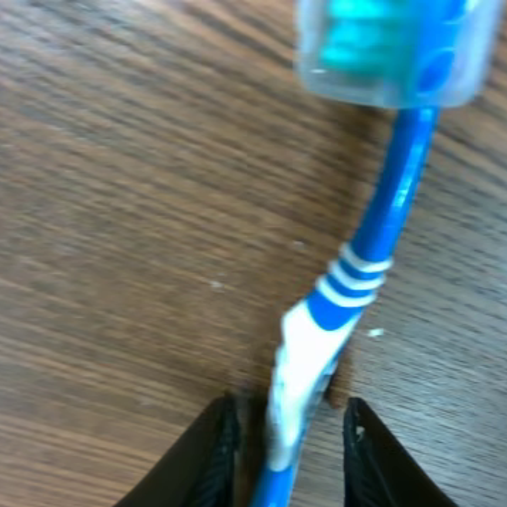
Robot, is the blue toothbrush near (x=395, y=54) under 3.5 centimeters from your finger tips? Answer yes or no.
no

